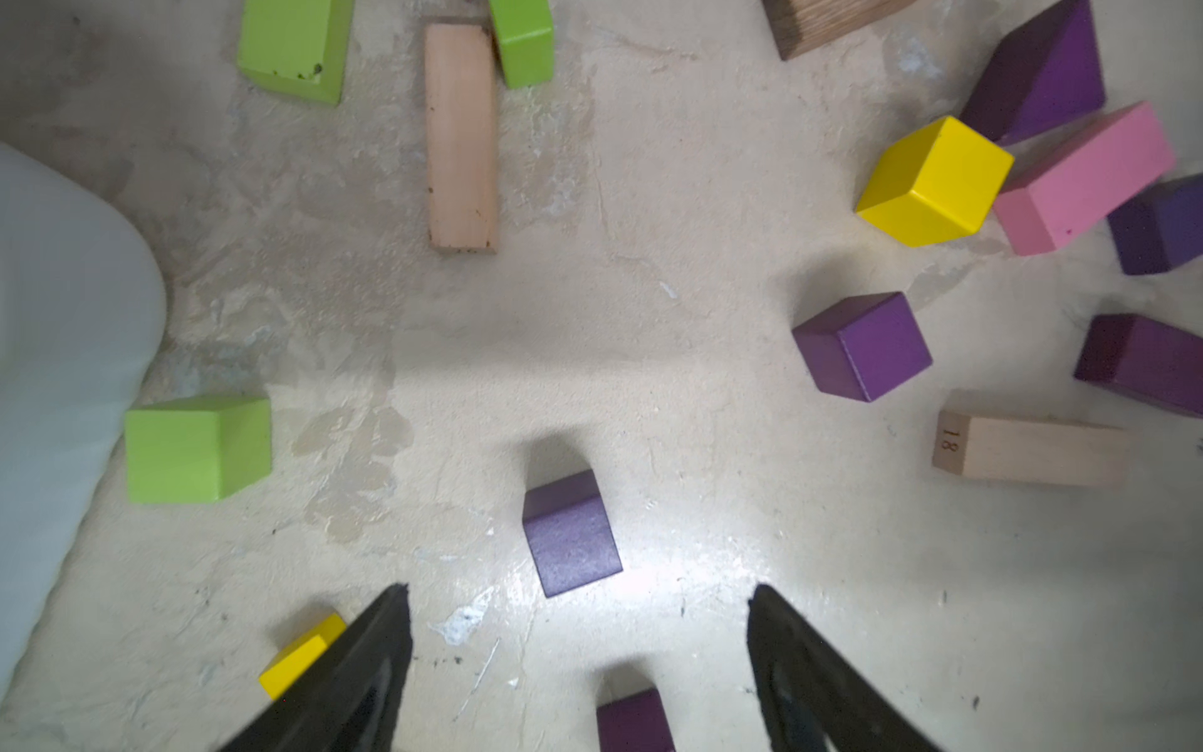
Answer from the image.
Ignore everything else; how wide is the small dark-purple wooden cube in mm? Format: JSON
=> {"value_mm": 30}
